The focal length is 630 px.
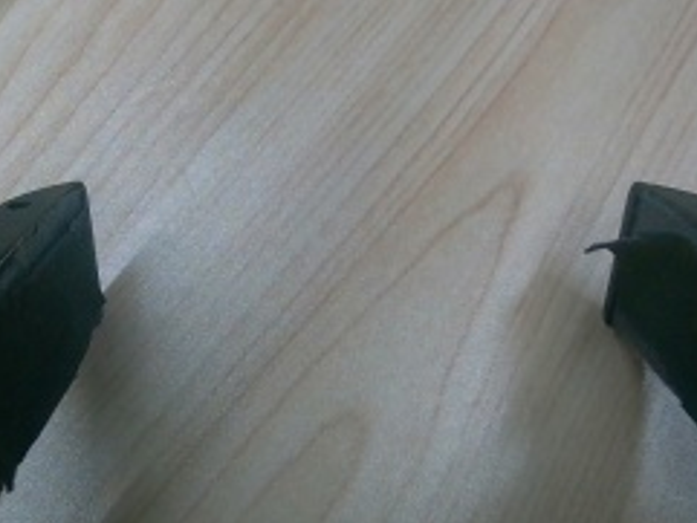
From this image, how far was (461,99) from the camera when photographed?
0.386ft

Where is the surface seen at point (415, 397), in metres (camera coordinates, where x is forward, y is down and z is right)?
(0.097, 0.020, 0.010)

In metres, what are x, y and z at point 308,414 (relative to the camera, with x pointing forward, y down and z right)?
(0.095, 0.023, -0.006)

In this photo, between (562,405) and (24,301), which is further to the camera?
(562,405)

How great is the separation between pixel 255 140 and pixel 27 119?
4.3cm

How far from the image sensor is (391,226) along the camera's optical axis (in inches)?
4.22

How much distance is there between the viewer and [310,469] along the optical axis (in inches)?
3.63

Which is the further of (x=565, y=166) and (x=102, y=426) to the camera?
(x=565, y=166)

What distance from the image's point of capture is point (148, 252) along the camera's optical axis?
0.10 meters

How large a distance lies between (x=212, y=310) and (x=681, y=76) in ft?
0.32

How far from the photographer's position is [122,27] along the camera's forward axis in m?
0.12

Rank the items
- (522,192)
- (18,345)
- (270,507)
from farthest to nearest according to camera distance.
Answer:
(522,192) > (270,507) > (18,345)

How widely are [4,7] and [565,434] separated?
130mm

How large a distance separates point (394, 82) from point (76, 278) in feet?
0.22

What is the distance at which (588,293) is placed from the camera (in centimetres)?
10.5

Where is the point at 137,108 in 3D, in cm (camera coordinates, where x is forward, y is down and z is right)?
(11.3, -2.8, -3.9)

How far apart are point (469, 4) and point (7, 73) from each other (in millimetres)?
92

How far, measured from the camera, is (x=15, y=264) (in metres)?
0.07

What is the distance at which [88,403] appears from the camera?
0.09m

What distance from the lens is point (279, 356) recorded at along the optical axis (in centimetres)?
9.8

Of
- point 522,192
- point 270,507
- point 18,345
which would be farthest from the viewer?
point 522,192

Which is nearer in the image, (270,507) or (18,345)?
(18,345)

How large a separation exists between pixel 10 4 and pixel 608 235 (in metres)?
0.12
